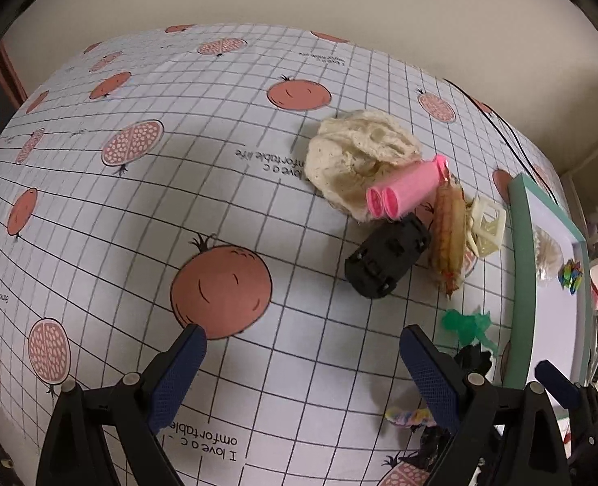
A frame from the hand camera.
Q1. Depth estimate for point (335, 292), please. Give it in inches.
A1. Its depth is about 6.5 in.

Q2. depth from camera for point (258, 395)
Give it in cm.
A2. Around 13.6 cm.

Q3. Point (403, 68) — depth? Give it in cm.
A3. I'd estimate 30.4 cm.

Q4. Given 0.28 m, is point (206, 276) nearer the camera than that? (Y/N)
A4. Y

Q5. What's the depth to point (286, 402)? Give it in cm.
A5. Depth: 13.6 cm.

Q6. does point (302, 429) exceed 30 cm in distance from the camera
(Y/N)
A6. N

